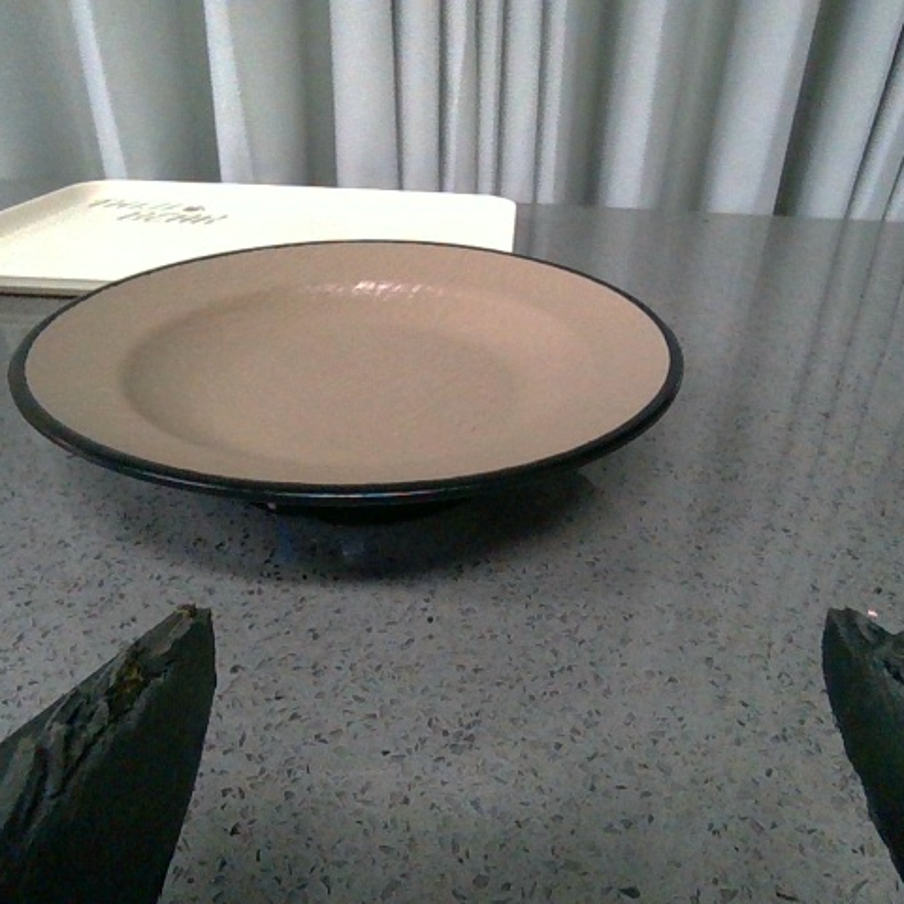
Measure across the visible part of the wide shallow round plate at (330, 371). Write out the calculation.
Actual span ≈ 20.6 cm
Edge pixels: (10, 383), (680, 363)
Span in pixels = √((680 − 10)² + (383 − 363)²) = 670 px
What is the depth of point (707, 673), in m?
0.192
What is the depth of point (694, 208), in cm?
70.4
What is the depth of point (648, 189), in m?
0.679
